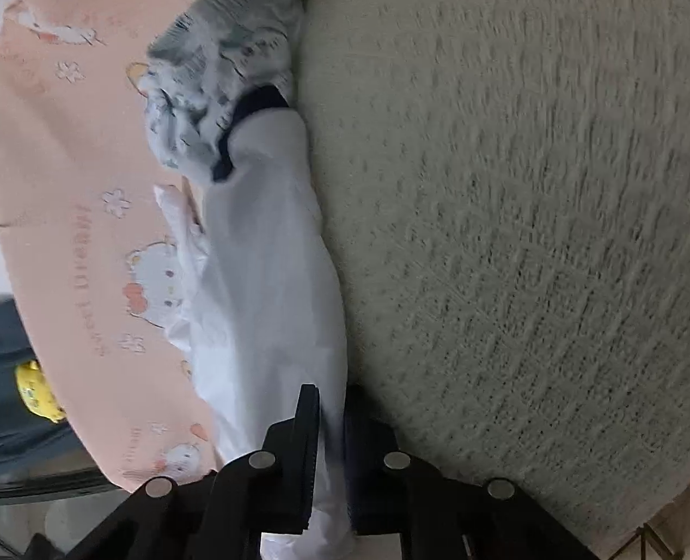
Prompt: How far into the scene is the point at (286, 23), counting from the camera, in inches?
Response: ~5.1 inches.

Prompt: How far into the scene is the point at (529, 294), counting from the camera, in inches?
Response: ~2.5 inches.

Prompt: How far into the scene is the point at (416, 88), counting from the camera, in inches?
Response: ~3.2 inches.

Prompt: How far into the scene is the point at (168, 512), counting from the camera, in inches?
Response: ~2.1 inches.

Prompt: How far into the scene is the point at (477, 202), counting from the camera, in inches?
Response: ~2.9 inches.

